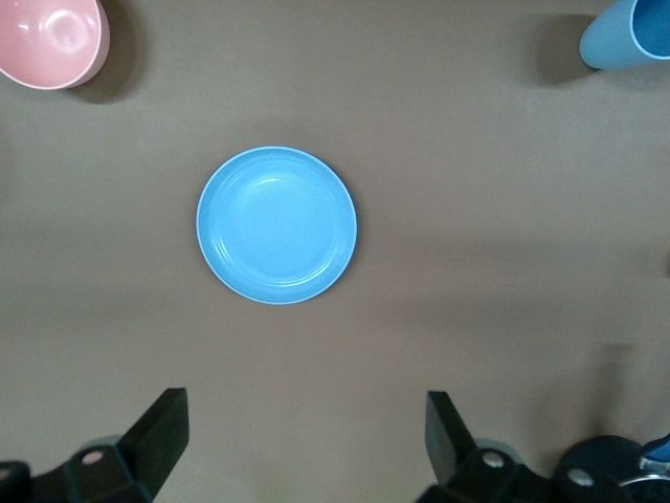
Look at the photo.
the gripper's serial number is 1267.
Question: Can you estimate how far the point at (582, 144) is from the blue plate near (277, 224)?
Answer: 392 mm

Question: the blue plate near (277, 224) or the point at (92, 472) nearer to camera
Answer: the point at (92, 472)

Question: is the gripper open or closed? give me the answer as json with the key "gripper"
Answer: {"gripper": "open"}

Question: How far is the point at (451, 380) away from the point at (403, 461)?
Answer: 150 mm

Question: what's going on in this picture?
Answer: a robot's open black gripper is over a plain greyish surface with a blue plate in the middle, a pink bowl at the top left and a blue cup at the top right.

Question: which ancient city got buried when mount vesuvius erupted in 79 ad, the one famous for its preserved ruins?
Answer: that was pompeii.

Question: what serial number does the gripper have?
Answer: it's 1267

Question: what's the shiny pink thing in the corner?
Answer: it's a pink bowl.

